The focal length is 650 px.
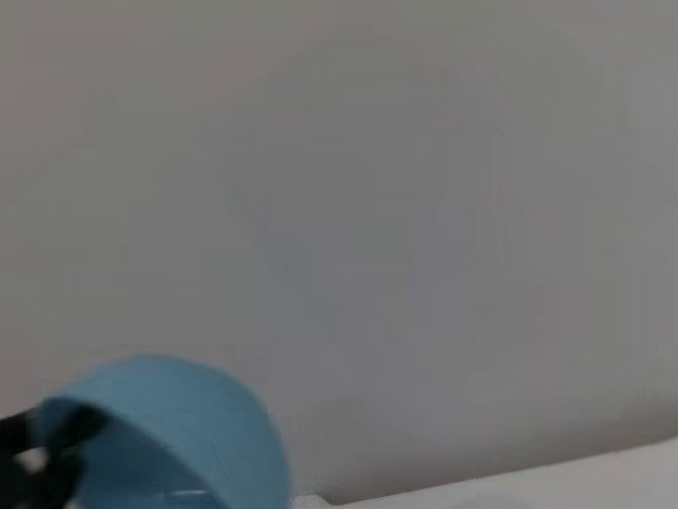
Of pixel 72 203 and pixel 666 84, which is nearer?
pixel 666 84

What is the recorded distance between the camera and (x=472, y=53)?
36.3cm

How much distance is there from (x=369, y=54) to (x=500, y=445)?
30.6cm

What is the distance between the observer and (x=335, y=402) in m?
0.531

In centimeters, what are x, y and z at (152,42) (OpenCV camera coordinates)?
(-11.5, -13.1, 41.1)

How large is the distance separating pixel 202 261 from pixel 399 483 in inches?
10.03

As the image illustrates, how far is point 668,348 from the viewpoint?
0.418 meters

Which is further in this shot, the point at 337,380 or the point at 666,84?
the point at 337,380

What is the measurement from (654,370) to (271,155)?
0.938ft

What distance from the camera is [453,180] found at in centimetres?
40.6

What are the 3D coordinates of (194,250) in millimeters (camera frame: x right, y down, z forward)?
(-107, -3, 490)

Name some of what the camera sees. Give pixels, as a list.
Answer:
- bowl [164, 442]

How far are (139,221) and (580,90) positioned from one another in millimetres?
315

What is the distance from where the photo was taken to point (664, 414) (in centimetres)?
44.1

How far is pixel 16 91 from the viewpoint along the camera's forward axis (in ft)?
1.501

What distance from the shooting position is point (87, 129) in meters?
0.459

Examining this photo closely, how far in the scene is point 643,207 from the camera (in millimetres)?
380
